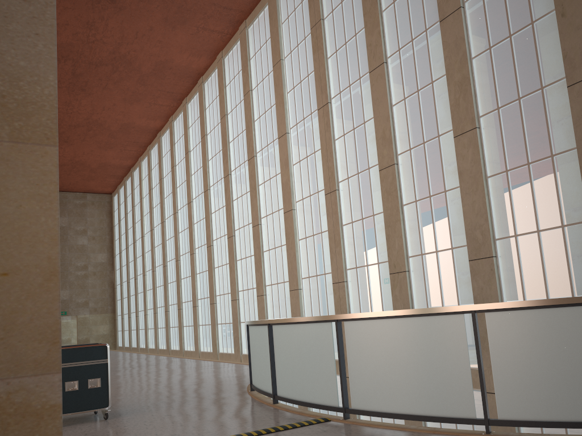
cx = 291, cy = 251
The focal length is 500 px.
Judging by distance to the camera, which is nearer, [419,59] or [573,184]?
[573,184]

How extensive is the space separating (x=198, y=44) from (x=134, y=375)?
18.6 meters

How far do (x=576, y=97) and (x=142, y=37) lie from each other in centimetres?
2295

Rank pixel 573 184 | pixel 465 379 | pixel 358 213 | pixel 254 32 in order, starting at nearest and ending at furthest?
pixel 465 379 < pixel 573 184 < pixel 358 213 < pixel 254 32

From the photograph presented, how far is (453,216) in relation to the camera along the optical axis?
14363mm

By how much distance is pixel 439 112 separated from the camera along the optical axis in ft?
48.7

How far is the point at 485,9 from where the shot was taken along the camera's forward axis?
13.4 metres

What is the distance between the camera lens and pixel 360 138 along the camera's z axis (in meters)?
18.1

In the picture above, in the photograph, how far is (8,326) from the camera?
4.27 meters

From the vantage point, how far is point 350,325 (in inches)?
331

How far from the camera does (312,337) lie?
9.17m

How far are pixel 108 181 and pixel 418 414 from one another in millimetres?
50922

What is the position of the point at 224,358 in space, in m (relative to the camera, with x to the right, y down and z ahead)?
(-3.83, 6.18, 28.86)

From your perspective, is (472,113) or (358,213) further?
(358,213)

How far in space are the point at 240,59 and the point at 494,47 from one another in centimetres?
1684

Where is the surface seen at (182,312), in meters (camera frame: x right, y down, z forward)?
(-7.71, 4.37, 35.63)

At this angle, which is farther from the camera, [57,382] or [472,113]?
[472,113]

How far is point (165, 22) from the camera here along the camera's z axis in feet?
85.2

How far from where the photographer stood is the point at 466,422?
698 centimetres

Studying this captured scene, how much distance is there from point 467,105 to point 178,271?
26.3m

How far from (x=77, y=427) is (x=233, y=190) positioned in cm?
1951

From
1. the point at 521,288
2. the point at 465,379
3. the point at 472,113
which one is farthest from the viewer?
the point at 472,113

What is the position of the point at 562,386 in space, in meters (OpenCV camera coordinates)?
(3.48, 1.74, 6.44)
